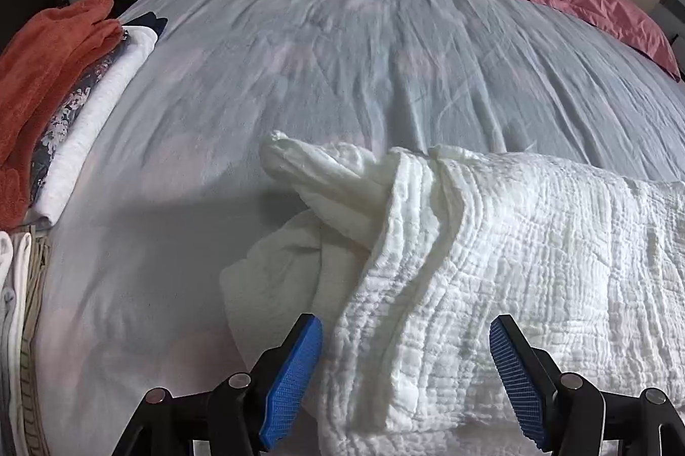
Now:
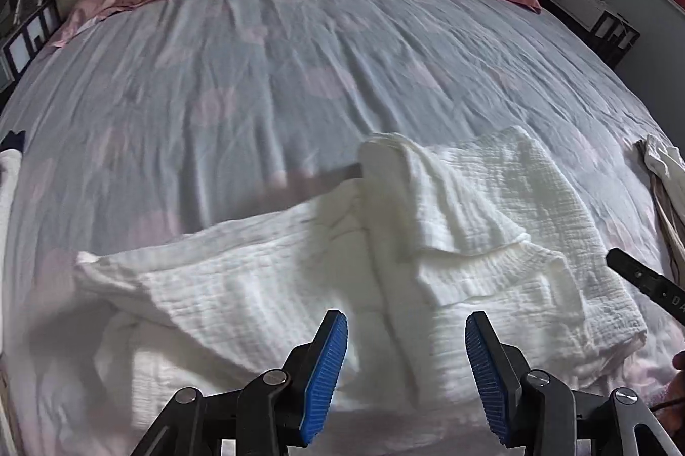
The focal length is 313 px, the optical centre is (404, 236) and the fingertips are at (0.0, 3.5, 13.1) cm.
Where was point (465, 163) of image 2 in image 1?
[655, 200]
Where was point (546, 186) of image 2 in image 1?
out of view
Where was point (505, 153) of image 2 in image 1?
[678, 202]
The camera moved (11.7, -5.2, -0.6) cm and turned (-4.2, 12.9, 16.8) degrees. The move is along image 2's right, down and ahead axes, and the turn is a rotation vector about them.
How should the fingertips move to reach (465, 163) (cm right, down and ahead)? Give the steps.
Same point in image 1: (655, 200)
Lens distortion: too large to triangulate
Depth ≈ 29.8 cm
Right of the camera ≈ 6.0 cm
Down from the camera ≈ -7.2 cm
Offset = (right, down, depth) - fingertips = (6.0, -7.2, 29.8) - (0.0, 3.5, 13.1) = (6.0, -10.7, 16.7) cm
Between the fingers? no
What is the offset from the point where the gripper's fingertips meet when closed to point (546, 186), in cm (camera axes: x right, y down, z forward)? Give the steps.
Same point in image 1: out of view, so can't triangulate
Depth ≈ 30.4 cm
Right of the camera ≈ 15.0 cm
Down from the camera ≈ -5.3 cm
Offset = (right, down, depth) - fingertips = (15.0, -5.3, 30.4) - (0.0, 3.5, 13.1) = (15.0, -8.8, 17.3) cm
Between the fingers? no
